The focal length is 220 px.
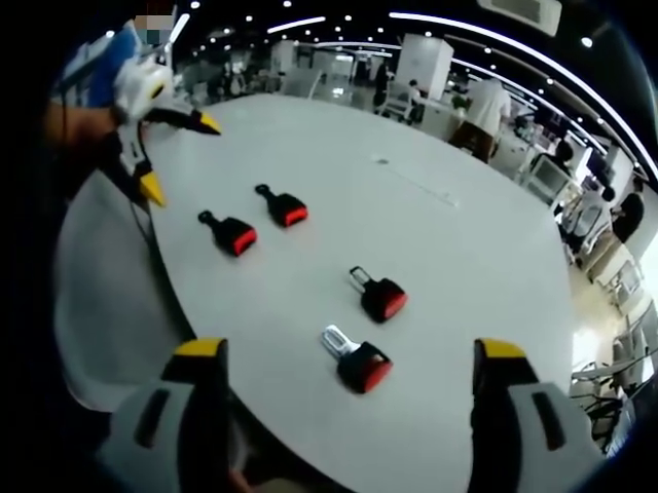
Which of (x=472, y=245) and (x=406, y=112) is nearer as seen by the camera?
(x=472, y=245)

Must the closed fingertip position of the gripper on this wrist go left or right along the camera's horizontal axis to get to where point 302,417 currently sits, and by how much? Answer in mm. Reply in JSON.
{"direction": "left", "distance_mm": 42}

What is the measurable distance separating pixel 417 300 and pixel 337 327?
0.415ft

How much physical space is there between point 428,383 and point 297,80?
2.17m

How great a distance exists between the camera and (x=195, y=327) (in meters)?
0.23

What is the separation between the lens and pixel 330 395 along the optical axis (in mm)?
202

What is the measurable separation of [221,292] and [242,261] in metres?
0.06

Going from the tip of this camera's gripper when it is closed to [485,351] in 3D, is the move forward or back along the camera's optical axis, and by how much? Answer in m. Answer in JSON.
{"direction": "back", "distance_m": 0.040}

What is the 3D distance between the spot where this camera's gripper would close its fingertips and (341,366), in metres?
0.12

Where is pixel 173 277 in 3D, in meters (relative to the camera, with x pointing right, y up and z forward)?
(-0.260, -0.044, 0.269)

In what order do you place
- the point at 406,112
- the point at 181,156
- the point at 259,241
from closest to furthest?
1. the point at 259,241
2. the point at 181,156
3. the point at 406,112

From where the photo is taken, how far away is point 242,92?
3.48m

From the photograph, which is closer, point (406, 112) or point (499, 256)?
point (499, 256)

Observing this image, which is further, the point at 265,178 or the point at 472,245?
the point at 265,178

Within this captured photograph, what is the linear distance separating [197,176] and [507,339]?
774 millimetres

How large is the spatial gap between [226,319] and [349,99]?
4999 mm

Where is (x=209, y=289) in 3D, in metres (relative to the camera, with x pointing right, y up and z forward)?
(-0.185, -0.057, 0.270)

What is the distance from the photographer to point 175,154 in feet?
1.89

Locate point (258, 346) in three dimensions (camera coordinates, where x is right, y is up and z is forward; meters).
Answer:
(-0.095, -0.116, 0.230)

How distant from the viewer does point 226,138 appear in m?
0.67

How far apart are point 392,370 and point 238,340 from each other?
19.1 centimetres

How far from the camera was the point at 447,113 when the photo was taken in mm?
2434

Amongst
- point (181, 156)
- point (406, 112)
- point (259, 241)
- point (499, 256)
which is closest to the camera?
point (259, 241)

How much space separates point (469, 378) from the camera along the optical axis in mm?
218

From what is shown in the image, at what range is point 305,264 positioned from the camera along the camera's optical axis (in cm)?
32.2

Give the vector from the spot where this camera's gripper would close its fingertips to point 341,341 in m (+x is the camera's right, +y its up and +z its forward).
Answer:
(0.001, -0.050, 0.123)

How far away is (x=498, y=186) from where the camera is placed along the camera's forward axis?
690 millimetres
